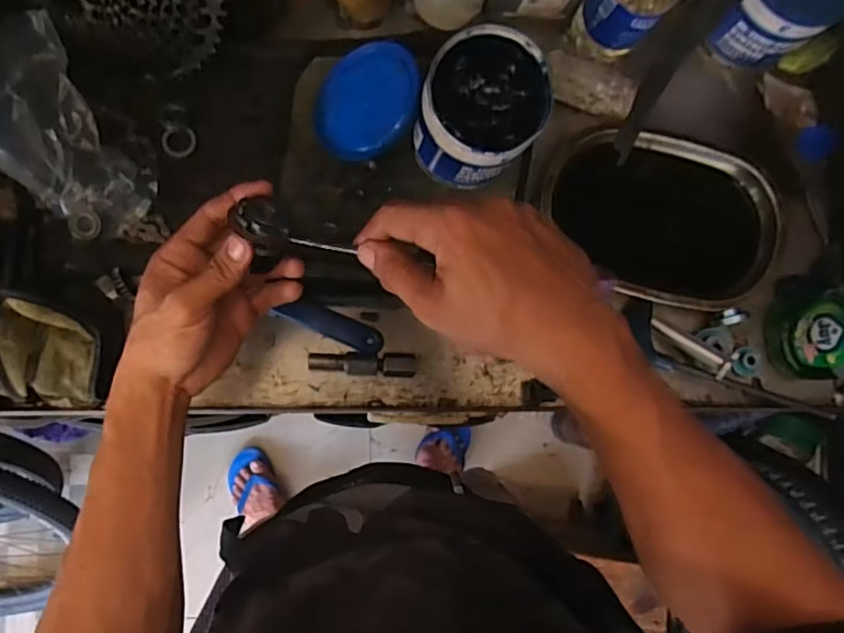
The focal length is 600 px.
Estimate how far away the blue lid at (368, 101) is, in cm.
53.0
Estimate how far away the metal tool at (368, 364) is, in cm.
53.1
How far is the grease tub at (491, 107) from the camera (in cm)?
51.4
